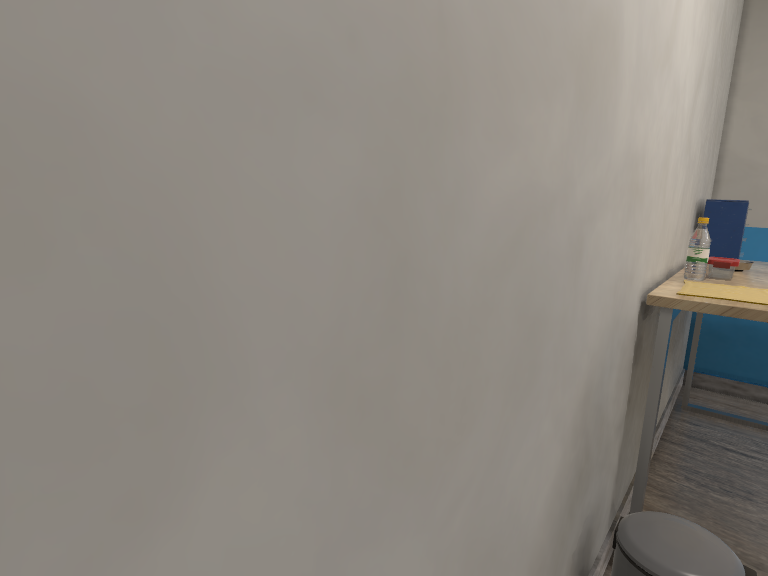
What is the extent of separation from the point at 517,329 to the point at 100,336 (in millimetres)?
497

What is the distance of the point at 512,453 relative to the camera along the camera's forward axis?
2.163 ft

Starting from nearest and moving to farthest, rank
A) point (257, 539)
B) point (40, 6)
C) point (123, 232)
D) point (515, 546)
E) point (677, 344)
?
point (40, 6) → point (123, 232) → point (257, 539) → point (515, 546) → point (677, 344)

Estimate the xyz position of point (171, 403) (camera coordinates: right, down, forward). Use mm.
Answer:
(-106, 58, 237)

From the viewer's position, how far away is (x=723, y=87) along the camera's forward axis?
8.131 ft

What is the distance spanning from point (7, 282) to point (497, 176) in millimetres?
426

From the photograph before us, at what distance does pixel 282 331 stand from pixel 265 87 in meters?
0.138

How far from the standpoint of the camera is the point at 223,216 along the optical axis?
0.245 m

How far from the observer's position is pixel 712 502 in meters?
1.857

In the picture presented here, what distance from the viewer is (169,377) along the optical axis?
23.4 centimetres

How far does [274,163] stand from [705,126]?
7.831 ft

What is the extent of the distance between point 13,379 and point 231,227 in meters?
0.114

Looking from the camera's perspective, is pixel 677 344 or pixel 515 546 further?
pixel 677 344

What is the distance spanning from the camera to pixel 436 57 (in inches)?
14.80

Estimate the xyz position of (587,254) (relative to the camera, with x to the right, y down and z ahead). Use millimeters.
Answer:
(353, -58, 821)

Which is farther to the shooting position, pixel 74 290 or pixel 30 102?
pixel 74 290

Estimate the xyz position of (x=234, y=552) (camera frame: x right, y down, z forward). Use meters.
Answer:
(-0.090, 0.159, 0.284)

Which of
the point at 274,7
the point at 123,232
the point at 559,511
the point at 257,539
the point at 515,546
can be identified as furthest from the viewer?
the point at 559,511

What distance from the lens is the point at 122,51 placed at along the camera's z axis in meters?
0.196

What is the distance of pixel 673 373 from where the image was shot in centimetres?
258.3

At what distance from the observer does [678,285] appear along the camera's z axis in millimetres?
1516

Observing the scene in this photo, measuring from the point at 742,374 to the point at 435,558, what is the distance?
3.252 m

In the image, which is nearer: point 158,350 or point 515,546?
point 158,350
